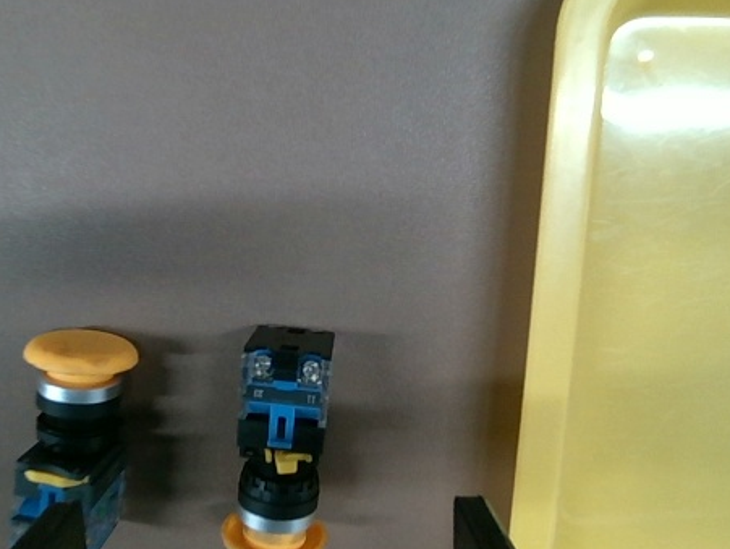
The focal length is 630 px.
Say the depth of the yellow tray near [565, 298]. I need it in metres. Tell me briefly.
The distance from the camera to the yellow tray near [565, 298] is 0.201 metres.
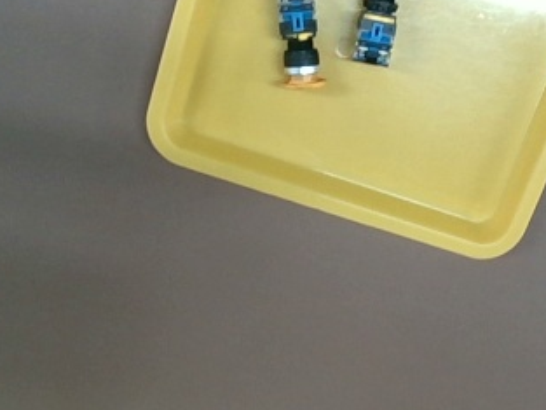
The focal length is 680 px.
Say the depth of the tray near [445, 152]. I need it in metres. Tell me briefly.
The distance from the camera to the tray near [445, 152] is 0.574 metres.
